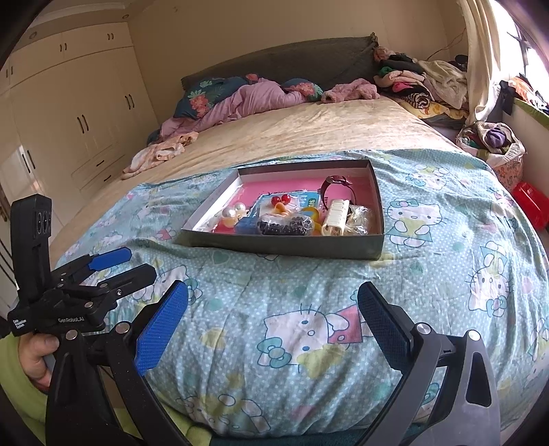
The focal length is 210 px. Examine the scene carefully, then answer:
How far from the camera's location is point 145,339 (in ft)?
0.21

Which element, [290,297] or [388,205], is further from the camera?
[388,205]

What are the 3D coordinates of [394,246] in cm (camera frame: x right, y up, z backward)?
(15.9, -2.7, -24.3)

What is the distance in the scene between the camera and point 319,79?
1581 millimetres

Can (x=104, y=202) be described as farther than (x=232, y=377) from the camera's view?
Yes

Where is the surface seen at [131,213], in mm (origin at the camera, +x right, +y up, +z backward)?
(-432, 37, -541)

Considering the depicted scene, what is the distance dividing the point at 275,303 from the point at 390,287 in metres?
0.14

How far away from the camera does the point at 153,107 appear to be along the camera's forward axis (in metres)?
2.30

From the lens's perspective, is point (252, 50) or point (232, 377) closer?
point (232, 377)

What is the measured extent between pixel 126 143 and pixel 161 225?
2.43 meters

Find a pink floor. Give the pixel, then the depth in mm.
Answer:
[252,193], 441 mm

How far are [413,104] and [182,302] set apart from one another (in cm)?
171.5

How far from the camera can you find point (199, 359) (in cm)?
19.3

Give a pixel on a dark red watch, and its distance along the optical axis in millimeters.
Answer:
(335, 180), 270 millimeters

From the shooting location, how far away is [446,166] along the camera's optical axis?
13.97 inches

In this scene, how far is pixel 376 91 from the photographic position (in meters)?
1.11

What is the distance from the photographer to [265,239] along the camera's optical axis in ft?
0.89

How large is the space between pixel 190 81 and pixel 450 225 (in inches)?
105.11

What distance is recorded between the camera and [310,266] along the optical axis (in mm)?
261
